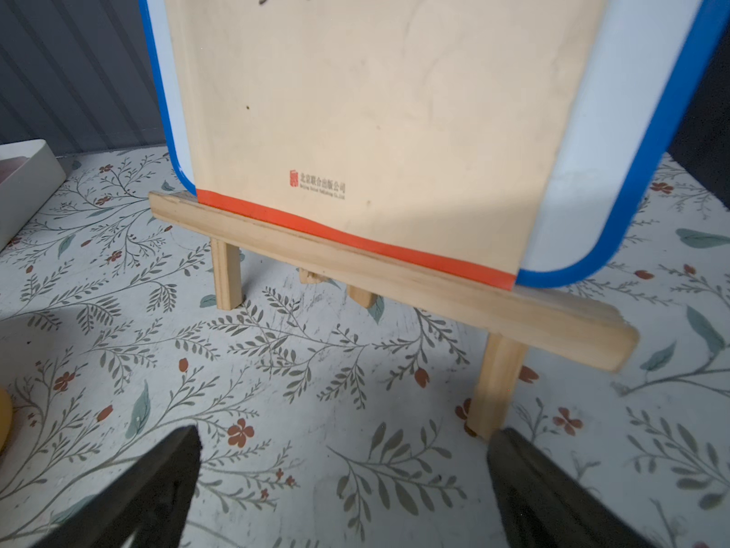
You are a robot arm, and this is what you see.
When pixel (181,460) and the wooden easel located at (395,279) are compared by camera distance, the farther is the wooden easel located at (395,279).
The nearer to the camera, of pixel (402,162) and pixel (353,364), is pixel (402,162).
The distance between the lens and pixel (705,23) is 2.9 inches.
